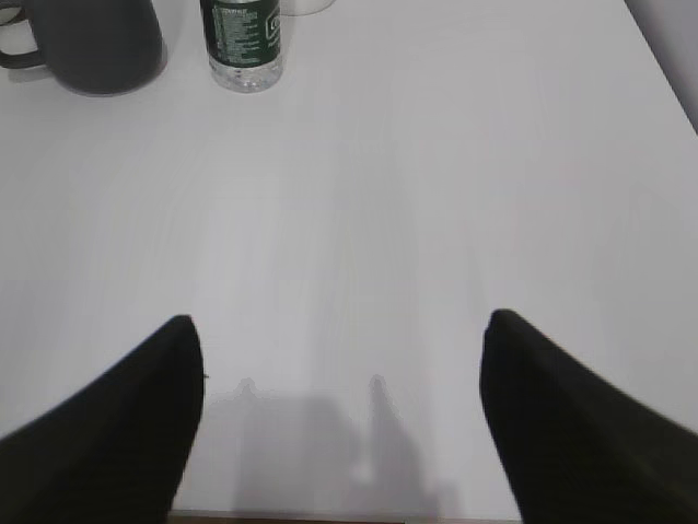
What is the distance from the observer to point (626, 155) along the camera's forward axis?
393mm

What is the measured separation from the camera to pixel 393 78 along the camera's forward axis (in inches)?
16.91

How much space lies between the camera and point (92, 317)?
11.89 inches

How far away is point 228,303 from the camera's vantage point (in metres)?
0.311

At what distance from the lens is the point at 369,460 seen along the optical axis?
26.9 centimetres

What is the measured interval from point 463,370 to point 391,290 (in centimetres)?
6.2

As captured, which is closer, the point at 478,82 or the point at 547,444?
the point at 547,444

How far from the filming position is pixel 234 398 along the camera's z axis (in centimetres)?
28.2

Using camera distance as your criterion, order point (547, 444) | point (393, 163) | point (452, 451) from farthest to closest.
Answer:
point (393, 163) → point (452, 451) → point (547, 444)

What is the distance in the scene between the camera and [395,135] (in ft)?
1.291

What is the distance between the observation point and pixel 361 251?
1.101ft

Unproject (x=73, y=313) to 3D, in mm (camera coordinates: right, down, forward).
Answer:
(-153, 28, 303)

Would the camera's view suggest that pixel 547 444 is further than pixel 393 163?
No

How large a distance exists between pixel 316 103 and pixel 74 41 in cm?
17.0

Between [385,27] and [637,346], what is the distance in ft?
1.083

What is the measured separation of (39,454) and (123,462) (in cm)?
1.3

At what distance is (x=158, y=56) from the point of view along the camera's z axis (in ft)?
1.357

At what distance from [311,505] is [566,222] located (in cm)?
23.6

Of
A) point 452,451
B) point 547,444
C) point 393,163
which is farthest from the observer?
point 393,163

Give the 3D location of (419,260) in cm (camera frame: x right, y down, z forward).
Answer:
(4.4, -0.1, 33.4)

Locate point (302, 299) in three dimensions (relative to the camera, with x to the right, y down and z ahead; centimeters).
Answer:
(-2.7, 2.2, 31.5)

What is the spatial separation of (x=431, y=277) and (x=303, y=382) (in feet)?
0.329

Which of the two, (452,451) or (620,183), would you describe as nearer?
(452,451)
